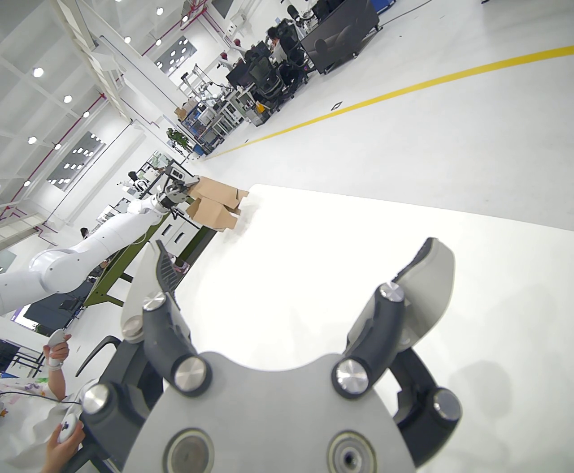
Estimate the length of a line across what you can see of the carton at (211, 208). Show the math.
True size: about 14.6 cm
Opposite edges: (205, 225), (222, 183)
Apparent size = sqrt((222 - 205)^2 + (225 - 183)^2) = 45 px
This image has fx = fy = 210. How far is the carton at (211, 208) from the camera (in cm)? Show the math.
Distance from the camera = focal length * true size / apparent size = 210 * 14.6 / 45 = 68.1 cm
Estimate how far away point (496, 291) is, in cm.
19.9
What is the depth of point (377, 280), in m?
0.294
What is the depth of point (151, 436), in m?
0.044
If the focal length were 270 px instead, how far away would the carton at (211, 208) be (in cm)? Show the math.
Distance from the camera = focal length * true size / apparent size = 270 * 14.6 / 45 = 87.6 cm
